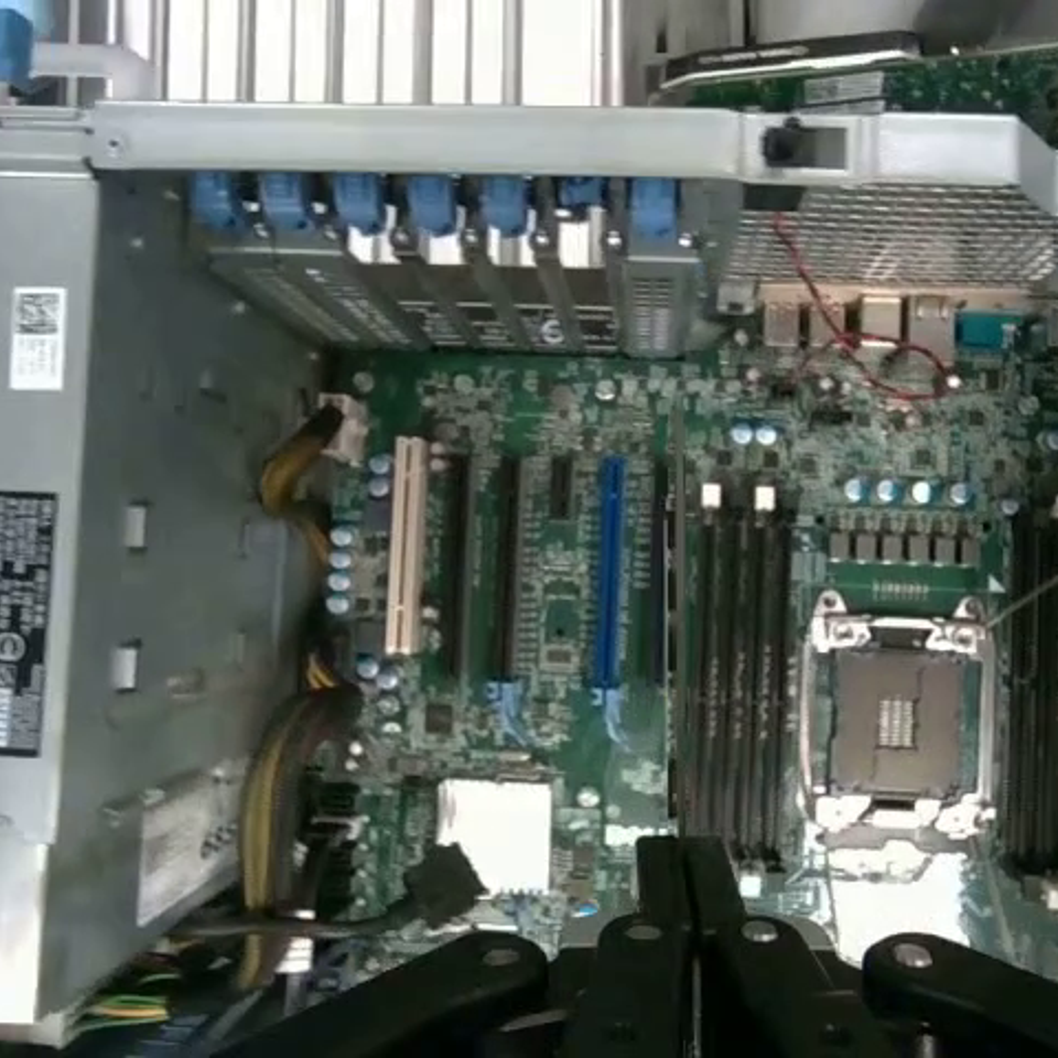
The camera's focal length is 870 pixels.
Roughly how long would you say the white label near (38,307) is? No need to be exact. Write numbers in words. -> one inch
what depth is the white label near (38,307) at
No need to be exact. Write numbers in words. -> eight inches
